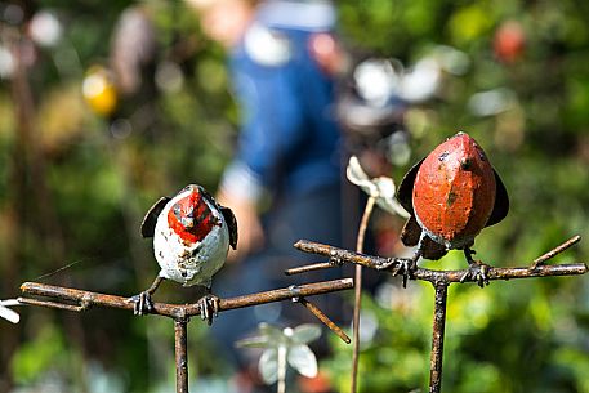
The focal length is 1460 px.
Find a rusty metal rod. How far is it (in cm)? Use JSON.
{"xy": [175, 307], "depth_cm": 111.3}
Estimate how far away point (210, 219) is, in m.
1.11
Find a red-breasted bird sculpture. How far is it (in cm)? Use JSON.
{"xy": [451, 202], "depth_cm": 108.9}
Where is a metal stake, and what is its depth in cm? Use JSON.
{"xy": [181, 356], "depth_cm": 110.1}
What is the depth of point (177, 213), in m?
1.11
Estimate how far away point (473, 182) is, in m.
1.08
